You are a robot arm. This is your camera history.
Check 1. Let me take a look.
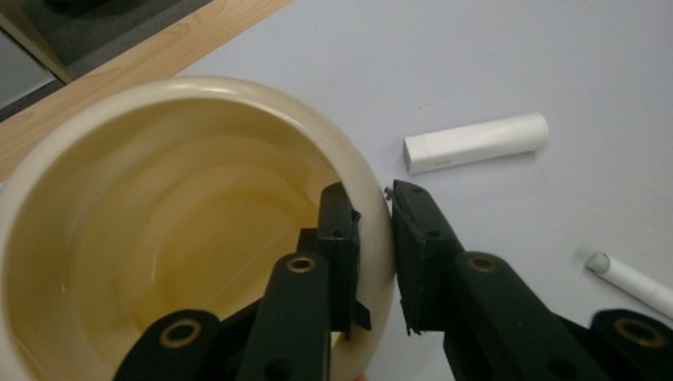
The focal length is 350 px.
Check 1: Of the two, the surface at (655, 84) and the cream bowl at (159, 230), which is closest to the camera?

cream bowl at (159, 230)

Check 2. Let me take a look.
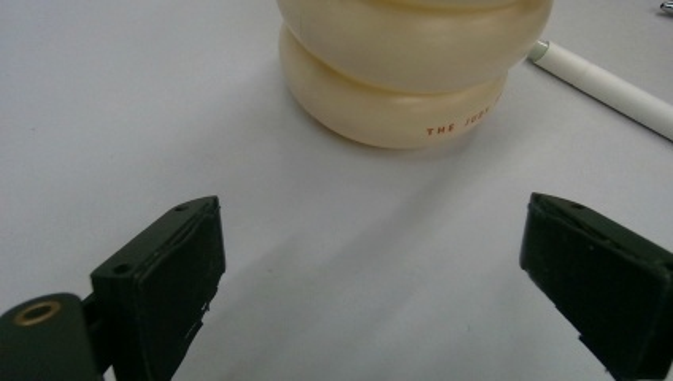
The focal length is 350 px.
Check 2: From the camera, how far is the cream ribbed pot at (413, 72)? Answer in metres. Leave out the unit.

0.108

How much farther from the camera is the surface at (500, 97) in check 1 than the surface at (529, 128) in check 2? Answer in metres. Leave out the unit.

0.088

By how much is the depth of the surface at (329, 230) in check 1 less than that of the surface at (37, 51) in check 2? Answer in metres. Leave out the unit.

0.091

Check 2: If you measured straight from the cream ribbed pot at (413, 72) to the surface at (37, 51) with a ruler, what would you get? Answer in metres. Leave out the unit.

0.186

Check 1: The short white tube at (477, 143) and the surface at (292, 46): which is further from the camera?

surface at (292, 46)

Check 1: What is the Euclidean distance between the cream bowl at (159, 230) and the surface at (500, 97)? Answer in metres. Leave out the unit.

0.243

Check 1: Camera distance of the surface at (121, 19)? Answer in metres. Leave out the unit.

1.327

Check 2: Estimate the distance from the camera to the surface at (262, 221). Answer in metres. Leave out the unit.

0.134

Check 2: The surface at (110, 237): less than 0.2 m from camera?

Yep.

